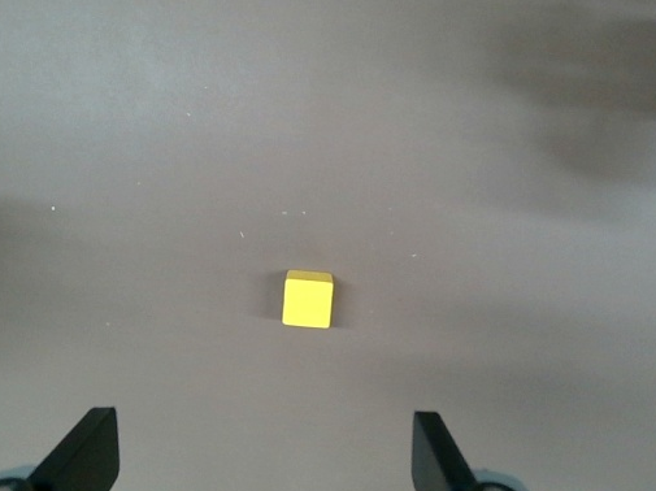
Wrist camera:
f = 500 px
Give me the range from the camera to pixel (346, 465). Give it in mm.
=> 607 millimetres
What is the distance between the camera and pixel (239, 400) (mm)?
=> 596 millimetres
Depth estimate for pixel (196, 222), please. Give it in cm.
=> 56.3 centimetres
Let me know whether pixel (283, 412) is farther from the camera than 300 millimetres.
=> Yes
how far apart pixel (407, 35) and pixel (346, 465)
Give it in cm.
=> 49.7 centimetres
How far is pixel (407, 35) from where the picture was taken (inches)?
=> 20.9 inches
